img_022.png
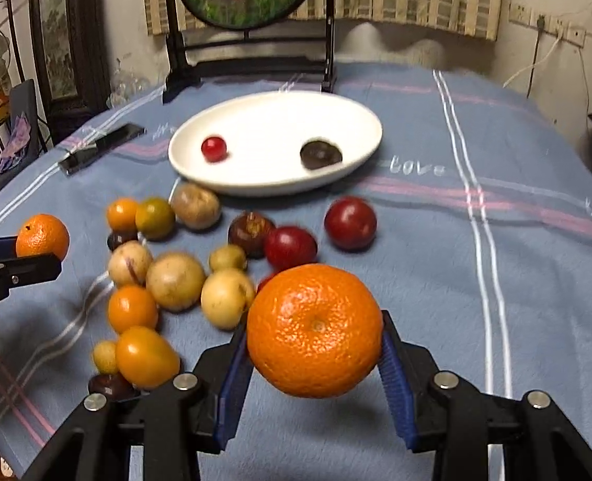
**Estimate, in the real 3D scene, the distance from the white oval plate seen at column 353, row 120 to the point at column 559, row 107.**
112 centimetres

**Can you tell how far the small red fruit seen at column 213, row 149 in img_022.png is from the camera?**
35 centimetres

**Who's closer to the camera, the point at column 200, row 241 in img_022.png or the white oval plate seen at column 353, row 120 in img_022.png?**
The point at column 200, row 241 in img_022.png

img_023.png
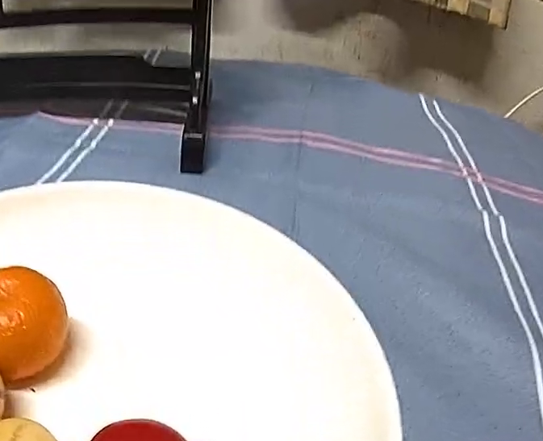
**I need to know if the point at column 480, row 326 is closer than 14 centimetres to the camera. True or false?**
False

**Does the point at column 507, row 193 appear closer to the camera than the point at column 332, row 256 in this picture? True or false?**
False

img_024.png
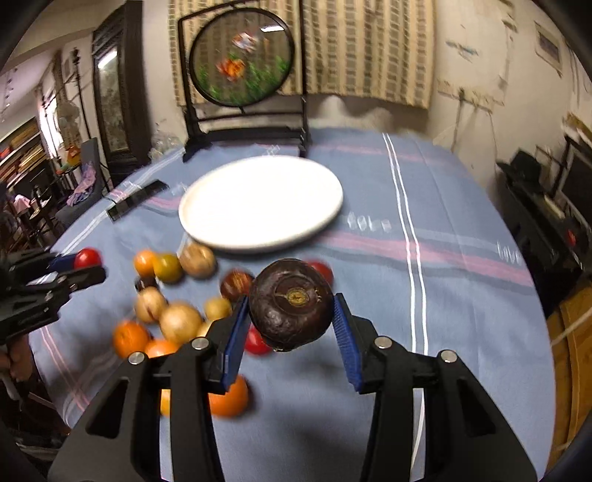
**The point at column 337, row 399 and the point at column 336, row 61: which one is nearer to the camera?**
The point at column 337, row 399

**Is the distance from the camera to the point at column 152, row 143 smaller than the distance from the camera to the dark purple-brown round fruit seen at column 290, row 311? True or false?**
False

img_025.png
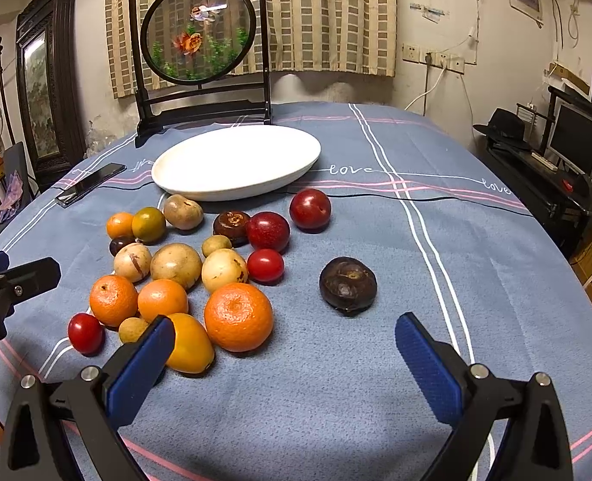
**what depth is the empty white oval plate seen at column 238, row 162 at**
40 centimetres

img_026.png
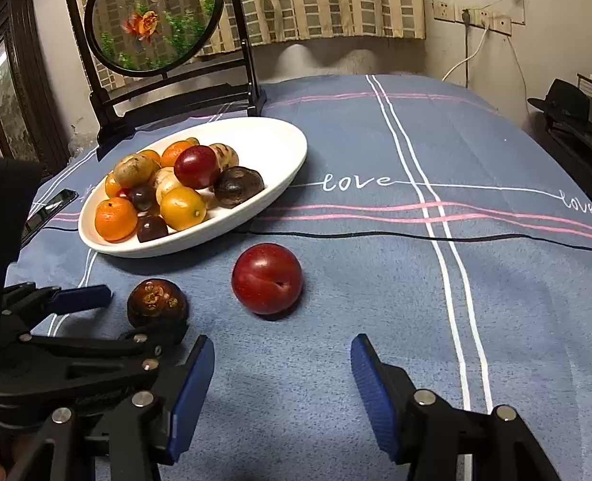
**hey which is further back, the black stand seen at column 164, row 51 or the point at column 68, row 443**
The black stand seen at column 164, row 51

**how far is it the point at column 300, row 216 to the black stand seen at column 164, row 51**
47 centimetres

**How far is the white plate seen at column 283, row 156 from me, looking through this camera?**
29 centimetres

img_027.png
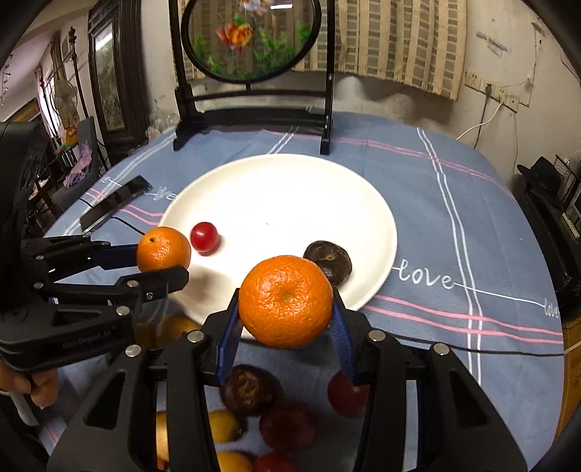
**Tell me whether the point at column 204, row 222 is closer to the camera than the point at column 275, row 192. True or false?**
True

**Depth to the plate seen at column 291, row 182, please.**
30 centimetres

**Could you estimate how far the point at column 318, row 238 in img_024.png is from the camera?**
30 centimetres

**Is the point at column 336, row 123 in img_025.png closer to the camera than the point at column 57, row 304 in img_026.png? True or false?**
False

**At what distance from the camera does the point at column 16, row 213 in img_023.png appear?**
23 centimetres

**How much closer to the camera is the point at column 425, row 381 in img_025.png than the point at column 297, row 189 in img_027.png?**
21 centimetres

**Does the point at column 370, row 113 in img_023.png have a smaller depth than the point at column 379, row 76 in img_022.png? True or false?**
True

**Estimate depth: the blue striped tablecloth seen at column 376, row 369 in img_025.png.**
15 centimetres

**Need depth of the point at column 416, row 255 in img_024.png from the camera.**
26 centimetres

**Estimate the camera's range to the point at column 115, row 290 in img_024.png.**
24 centimetres

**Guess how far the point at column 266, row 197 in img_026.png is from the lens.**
21 centimetres

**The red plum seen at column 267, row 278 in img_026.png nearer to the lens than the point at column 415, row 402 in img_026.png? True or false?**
False

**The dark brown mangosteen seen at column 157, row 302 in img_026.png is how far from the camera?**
17 centimetres

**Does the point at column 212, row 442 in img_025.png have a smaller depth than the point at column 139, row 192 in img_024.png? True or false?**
True

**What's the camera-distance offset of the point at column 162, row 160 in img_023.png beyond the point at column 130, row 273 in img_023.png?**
13 centimetres

